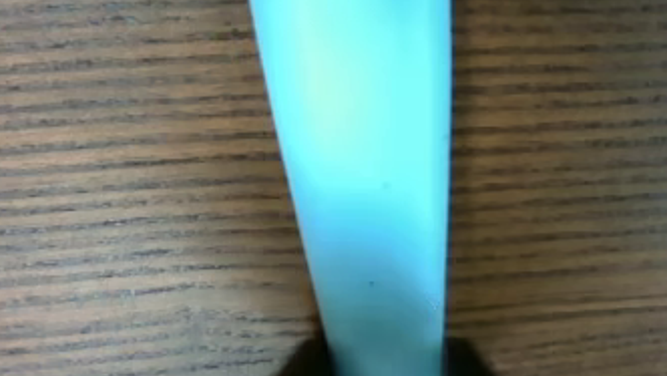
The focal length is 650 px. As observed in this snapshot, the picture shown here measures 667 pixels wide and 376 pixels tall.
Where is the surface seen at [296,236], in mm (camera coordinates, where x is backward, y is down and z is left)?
(-96, 7, 5)

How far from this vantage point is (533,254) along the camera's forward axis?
97 millimetres

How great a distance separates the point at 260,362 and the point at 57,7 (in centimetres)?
6.1

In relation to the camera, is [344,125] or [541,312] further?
[541,312]

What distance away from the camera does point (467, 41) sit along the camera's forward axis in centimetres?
8.2

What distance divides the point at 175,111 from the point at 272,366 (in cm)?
4.5

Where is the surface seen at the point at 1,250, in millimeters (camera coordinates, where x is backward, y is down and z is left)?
(-98, 9, 47)

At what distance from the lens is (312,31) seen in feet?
0.231

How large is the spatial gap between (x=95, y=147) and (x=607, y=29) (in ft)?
0.229

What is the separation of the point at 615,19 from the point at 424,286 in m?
0.043

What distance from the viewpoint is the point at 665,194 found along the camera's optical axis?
0.092 m

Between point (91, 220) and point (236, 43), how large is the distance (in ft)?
0.111

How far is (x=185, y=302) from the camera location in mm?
102

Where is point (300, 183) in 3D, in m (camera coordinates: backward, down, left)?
(-0.083, -0.001, 0.004)

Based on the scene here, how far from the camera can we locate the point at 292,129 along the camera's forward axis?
0.258 feet

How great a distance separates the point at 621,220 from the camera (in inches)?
3.72

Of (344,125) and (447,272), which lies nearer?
(344,125)

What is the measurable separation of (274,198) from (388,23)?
0.110ft

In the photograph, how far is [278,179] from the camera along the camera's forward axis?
92 millimetres

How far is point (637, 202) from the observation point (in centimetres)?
9.3
